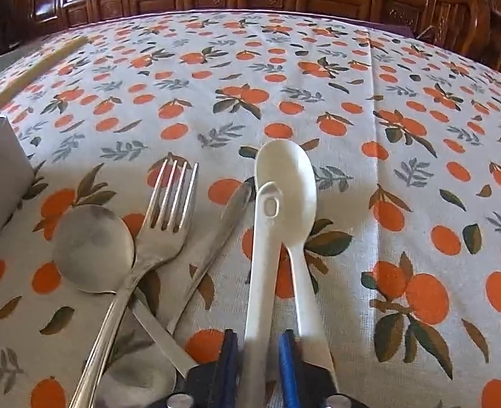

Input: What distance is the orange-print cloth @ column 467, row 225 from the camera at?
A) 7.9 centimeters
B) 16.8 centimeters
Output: B) 16.8 centimeters
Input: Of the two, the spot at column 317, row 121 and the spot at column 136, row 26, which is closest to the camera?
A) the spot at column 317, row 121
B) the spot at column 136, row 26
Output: A) the spot at column 317, row 121
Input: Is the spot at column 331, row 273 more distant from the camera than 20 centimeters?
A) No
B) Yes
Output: A) No
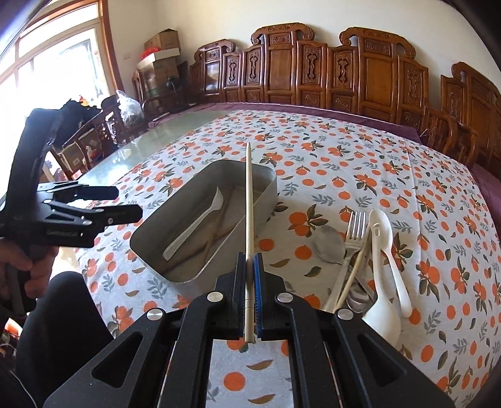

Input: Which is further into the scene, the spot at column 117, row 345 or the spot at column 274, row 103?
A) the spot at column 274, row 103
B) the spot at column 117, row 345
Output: A) the spot at column 274, row 103
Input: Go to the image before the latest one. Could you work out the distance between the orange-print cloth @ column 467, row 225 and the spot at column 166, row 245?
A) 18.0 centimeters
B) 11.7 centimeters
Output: A) 18.0 centimeters
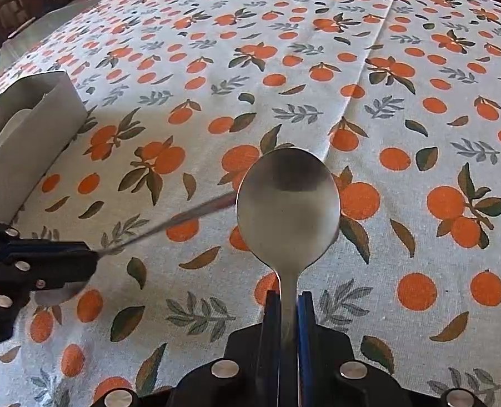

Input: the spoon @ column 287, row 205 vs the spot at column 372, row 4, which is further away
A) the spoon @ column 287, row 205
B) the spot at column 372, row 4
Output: B) the spot at column 372, row 4
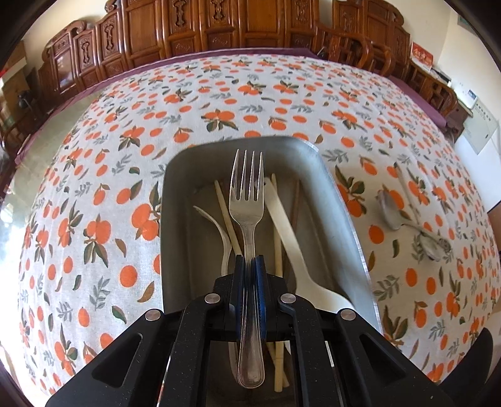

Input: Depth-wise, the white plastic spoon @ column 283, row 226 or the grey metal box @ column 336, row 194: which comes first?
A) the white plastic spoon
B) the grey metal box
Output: B) the grey metal box
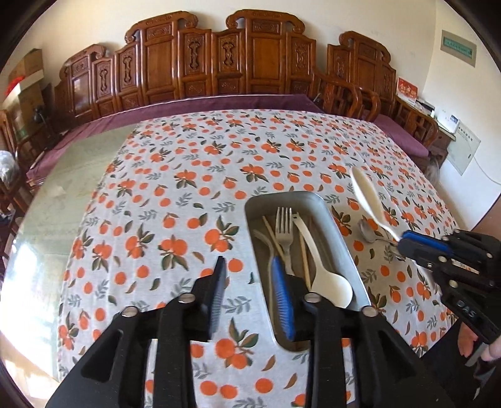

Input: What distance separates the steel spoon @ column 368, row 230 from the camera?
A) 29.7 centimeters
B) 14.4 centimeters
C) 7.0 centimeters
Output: A) 29.7 centimeters
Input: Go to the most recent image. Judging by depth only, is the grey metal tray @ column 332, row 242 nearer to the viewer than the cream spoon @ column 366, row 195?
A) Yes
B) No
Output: B) No
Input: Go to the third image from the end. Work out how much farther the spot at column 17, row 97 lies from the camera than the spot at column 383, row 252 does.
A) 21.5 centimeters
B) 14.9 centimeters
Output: B) 14.9 centimeters
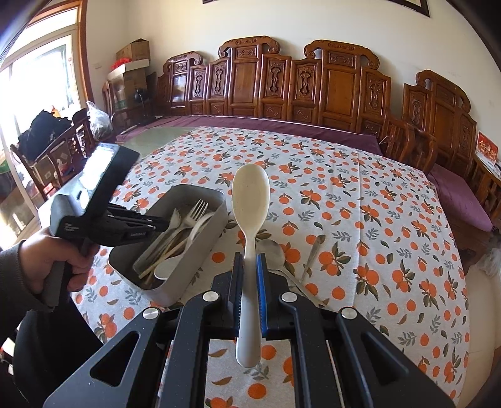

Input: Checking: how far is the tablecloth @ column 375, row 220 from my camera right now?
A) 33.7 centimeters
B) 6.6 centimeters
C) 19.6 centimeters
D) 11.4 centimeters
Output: A) 33.7 centimeters
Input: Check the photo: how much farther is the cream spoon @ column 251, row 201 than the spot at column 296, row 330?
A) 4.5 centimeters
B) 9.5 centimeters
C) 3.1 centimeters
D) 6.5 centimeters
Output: B) 9.5 centimeters
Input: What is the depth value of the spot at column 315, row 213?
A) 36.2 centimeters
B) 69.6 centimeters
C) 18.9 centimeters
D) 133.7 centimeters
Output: A) 36.2 centimeters
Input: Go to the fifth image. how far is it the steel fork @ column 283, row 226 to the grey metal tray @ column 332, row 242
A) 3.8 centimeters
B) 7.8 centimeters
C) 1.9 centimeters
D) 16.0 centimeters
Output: B) 7.8 centimeters
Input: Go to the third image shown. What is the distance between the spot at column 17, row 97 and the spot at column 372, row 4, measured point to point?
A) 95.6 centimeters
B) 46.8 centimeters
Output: B) 46.8 centimeters
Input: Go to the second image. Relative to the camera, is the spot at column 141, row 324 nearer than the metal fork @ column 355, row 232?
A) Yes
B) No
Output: A) Yes
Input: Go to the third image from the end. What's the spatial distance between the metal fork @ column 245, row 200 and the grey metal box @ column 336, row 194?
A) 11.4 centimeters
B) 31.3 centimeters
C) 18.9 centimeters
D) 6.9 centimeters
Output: D) 6.9 centimeters
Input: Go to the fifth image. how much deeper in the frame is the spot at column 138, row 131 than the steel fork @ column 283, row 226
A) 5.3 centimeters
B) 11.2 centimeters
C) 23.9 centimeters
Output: C) 23.9 centimeters
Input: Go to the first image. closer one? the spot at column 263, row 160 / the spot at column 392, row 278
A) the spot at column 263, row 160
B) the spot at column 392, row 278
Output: B) the spot at column 392, row 278
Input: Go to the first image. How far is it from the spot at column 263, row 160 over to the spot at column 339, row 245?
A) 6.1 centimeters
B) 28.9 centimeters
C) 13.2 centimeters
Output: A) 6.1 centimeters
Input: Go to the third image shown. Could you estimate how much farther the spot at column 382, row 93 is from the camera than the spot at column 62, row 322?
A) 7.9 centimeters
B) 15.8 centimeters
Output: A) 7.9 centimeters
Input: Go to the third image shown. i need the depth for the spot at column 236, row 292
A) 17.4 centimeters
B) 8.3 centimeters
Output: A) 17.4 centimeters
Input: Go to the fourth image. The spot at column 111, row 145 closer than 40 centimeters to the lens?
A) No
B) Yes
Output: B) Yes
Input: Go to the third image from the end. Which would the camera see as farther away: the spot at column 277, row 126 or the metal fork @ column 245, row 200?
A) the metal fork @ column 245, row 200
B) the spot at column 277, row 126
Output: B) the spot at column 277, row 126
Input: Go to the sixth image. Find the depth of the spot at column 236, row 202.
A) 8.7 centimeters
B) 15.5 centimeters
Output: B) 15.5 centimeters
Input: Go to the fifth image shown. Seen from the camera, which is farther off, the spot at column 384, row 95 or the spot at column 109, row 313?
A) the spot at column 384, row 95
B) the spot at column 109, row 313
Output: A) the spot at column 384, row 95
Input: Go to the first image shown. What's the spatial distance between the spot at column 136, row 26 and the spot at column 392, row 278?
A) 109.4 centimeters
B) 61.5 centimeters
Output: B) 61.5 centimeters
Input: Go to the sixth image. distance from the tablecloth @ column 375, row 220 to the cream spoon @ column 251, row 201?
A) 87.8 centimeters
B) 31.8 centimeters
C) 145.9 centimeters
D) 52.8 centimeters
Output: B) 31.8 centimeters
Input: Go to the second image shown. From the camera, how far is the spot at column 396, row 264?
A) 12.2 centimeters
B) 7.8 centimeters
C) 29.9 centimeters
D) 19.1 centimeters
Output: D) 19.1 centimeters
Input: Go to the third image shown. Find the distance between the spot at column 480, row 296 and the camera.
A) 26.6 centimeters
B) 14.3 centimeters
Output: B) 14.3 centimeters
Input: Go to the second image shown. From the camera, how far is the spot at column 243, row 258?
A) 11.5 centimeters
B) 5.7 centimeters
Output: A) 11.5 centimeters
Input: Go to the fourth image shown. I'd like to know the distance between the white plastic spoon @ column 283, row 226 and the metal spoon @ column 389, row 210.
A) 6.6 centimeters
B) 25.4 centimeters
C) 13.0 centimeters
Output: C) 13.0 centimeters
